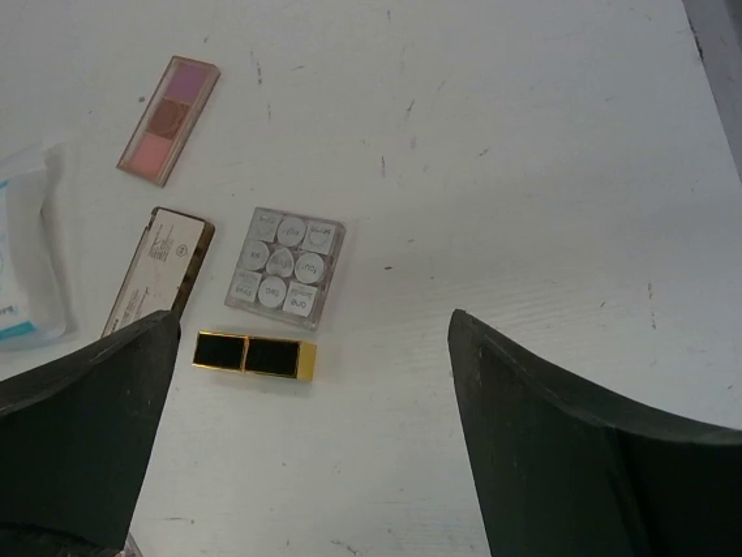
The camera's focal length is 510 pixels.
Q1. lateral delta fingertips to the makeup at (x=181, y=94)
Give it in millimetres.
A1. My estimate is 117 mm to the left.

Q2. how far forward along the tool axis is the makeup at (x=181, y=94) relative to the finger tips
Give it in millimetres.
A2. Approx. 280 mm.

